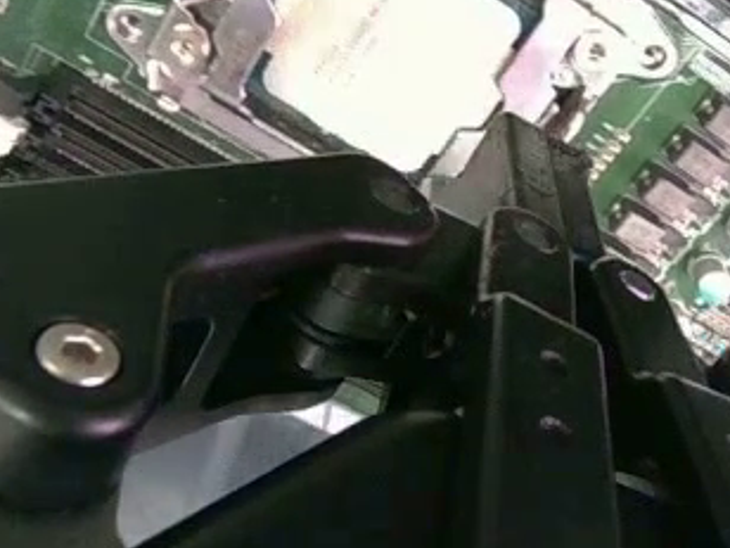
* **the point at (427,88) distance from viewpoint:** 19.3 cm.
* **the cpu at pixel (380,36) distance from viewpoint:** 18.8 cm.
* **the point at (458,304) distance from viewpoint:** 11.3 cm.
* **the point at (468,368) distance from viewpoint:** 9.5 cm.
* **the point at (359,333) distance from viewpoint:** 11.2 cm.
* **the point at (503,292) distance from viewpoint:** 10.1 cm.
